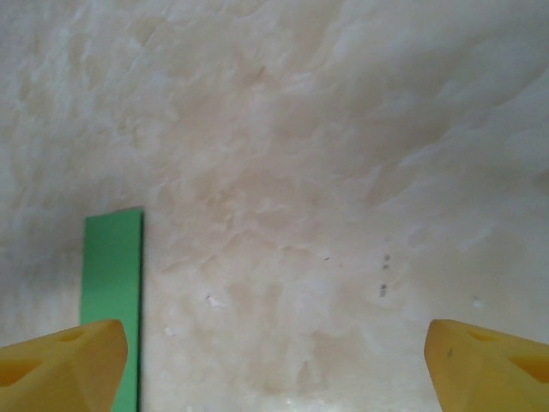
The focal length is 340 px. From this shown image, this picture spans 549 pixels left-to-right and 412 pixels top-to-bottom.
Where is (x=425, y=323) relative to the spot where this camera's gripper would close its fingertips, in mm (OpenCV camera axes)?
(69, 17, 60)

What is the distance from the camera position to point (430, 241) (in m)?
0.156

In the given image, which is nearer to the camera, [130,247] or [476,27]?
[476,27]

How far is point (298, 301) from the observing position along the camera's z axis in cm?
19.1

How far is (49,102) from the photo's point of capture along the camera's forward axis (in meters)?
0.397

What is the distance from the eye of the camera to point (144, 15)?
301mm

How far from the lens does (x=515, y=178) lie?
14.0 cm

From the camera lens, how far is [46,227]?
1.222 feet

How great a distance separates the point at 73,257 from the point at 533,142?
372mm

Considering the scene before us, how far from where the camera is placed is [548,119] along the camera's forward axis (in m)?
0.135

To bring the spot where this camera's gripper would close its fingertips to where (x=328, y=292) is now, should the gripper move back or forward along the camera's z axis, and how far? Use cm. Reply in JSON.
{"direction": "forward", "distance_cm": 8.8}

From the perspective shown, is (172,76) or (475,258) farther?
(172,76)

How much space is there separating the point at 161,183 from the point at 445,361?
0.766 feet

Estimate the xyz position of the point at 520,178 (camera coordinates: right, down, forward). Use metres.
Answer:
(0.102, -0.013, 0.139)

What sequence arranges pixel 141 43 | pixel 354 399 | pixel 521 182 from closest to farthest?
pixel 521 182 → pixel 354 399 → pixel 141 43

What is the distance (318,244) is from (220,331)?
0.091m

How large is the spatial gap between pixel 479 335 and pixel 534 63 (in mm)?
124

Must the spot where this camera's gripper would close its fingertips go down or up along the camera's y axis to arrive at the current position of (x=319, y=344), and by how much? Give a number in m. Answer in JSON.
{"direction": "down", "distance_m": 0.037}

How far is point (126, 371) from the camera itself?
10.55 inches

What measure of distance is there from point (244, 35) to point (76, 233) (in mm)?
250

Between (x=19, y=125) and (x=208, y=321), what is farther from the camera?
(x=19, y=125)

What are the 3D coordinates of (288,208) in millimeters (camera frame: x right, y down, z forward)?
(8, -1, 200)

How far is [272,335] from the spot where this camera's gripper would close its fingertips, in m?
0.112

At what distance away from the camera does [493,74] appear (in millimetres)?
147

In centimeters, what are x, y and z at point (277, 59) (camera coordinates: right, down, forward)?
(0.2, -9.5, 21.4)

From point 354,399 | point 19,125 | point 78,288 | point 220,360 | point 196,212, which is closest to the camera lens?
point 354,399

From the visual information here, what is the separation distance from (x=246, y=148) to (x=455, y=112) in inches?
4.81
